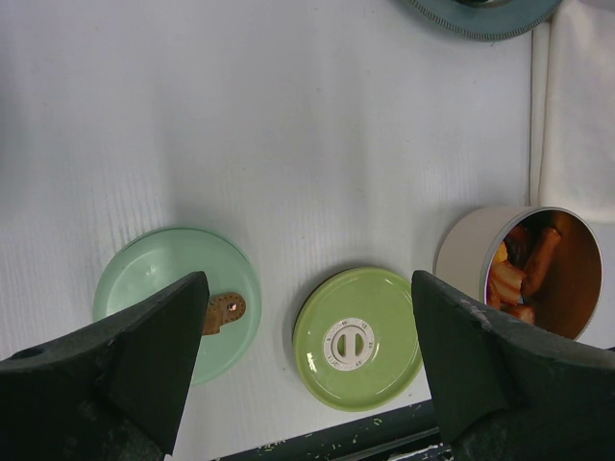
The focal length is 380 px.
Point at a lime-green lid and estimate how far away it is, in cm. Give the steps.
Position in the image: (356, 340)
Edges: (345, 272), (366, 409)
Span in pixels = √((366 - 345)² + (409 - 272)²) = 139 px
Real span ≈ 11.3 cm
Distance = focal length · real span / span in pixels = 380 · 11.3 / 139 = 30.9 cm
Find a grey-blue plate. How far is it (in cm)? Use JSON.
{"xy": [494, 19], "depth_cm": 29.7}
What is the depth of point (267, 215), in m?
0.274
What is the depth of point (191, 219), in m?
0.259
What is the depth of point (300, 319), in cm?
27.6
